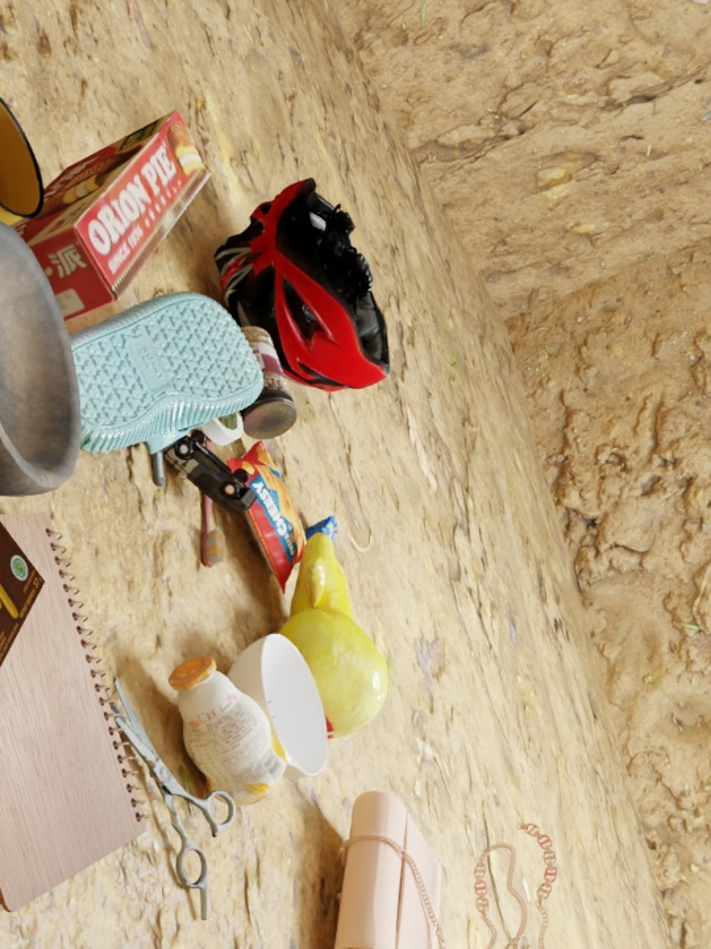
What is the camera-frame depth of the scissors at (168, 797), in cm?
80.5
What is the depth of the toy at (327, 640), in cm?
108.8
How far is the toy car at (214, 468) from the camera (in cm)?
103.0
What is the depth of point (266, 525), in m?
1.122
